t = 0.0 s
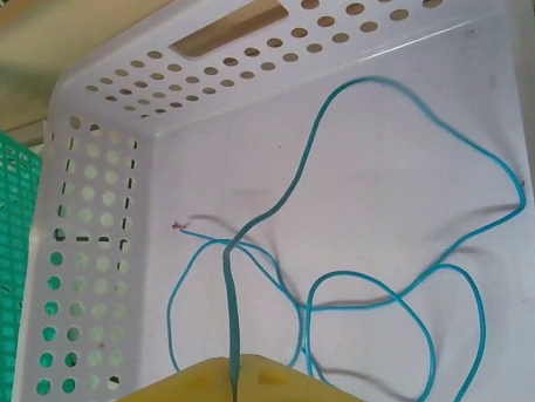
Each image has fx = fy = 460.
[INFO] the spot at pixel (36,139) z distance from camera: 46.0 cm
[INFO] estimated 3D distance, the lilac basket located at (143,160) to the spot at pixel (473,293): 22.8 cm
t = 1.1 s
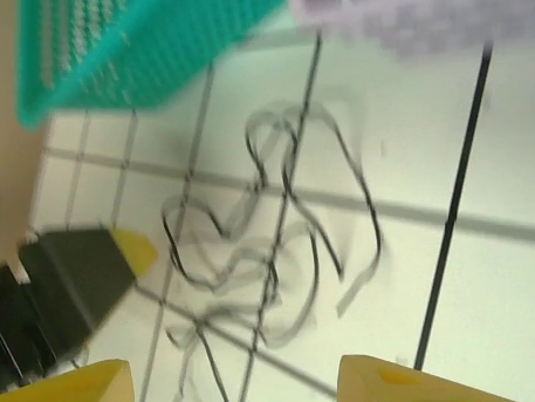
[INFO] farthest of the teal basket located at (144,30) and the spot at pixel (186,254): The spot at pixel (186,254)
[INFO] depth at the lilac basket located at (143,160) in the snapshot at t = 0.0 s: 32.7 cm
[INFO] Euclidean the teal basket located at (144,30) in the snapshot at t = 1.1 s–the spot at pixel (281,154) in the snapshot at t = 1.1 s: 10.9 cm
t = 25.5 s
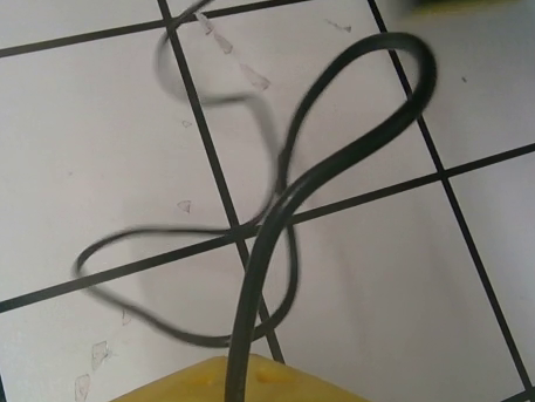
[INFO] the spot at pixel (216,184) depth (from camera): 19.0 cm
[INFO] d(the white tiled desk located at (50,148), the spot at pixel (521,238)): 21.0 cm
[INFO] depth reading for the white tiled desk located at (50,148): 17.6 cm
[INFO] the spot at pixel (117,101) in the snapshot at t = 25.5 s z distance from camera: 18.7 cm
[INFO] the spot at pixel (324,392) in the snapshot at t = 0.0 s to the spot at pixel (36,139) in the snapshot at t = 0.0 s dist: 46.8 cm
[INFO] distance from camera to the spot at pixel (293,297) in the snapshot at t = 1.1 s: 27.2 cm
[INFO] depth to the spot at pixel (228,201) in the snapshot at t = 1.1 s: 32.1 cm
